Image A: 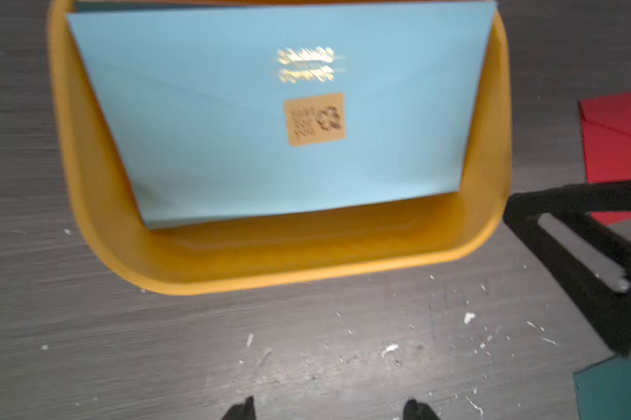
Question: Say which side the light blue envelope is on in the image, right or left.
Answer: left

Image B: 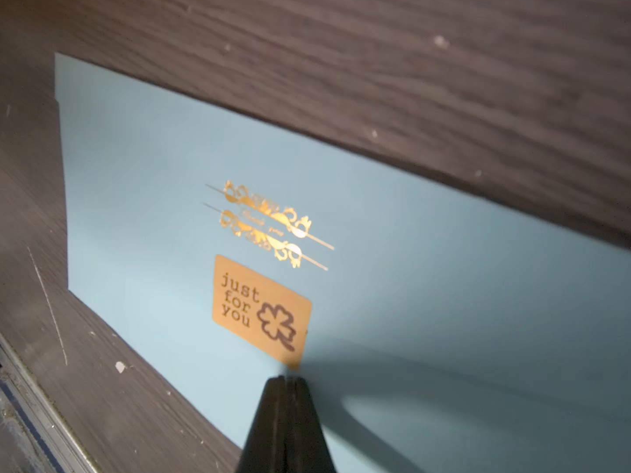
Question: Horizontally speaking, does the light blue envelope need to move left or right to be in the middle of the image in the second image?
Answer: left

